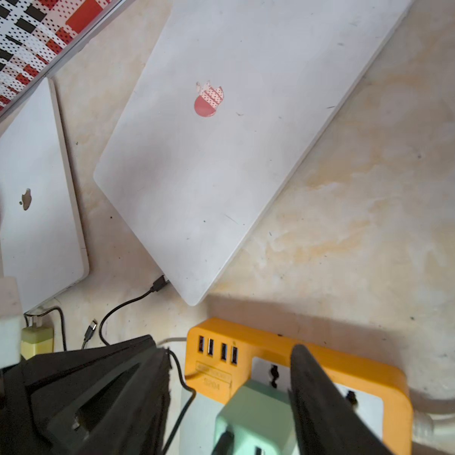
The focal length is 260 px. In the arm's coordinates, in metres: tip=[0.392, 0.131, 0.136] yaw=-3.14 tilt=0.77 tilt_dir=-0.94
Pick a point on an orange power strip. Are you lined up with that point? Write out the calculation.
Orange power strip: at (232, 353)
Where the gripper would land, going straight down: (306, 313)
Gap right in the picture ≈ -0.050 m
Gap up in the picture ≈ -0.029 m
Picture right, in the arm's axes = (cos(yaw), sin(yaw)) = (cos(-3.14), sin(-3.14)) = (-1.000, -0.002)
Picture up, in the arm's axes = (-sin(yaw), cos(yaw)) = (0.002, -1.000)
Move = gap right × picture right + gap up × picture up = -0.050 × (-1.000, -0.002) + (-0.029) × (0.002, -1.000) = (0.050, 0.029) m
Target = tip + move = (0.392, 0.131) + (0.050, 0.029) = (0.442, 0.160) m
Distance to move = √(0.050² + 0.029²) = 0.058 m
Lined up (within 0.02 m)? 0.058 ≥ 0.02, so no
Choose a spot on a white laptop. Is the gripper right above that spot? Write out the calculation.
White laptop: at (40, 228)
Where the gripper would land, going straight down: (306, 313)
Gap right in the picture ≈ -0.378 m
Gap up in the picture ≈ 0.081 m
Picture right, in the arm's axes = (cos(yaw), sin(yaw)) = (cos(-3.14), sin(-3.14)) = (-1.000, -0.002)
Picture up, in the arm's axes = (-sin(yaw), cos(yaw)) = (0.002, -1.000)
Move = gap right × picture right + gap up × picture up = -0.378 × (-1.000, -0.002) + 0.081 × (0.002, -1.000) = (0.378, -0.080) m
Target = tip + move = (0.392, 0.131) + (0.378, -0.080) = (0.770, 0.051) m
Distance to move = √(0.378² + (-0.080)²) = 0.386 m
Lined up (within 0.02 m)? 0.386 ≥ 0.02, so no
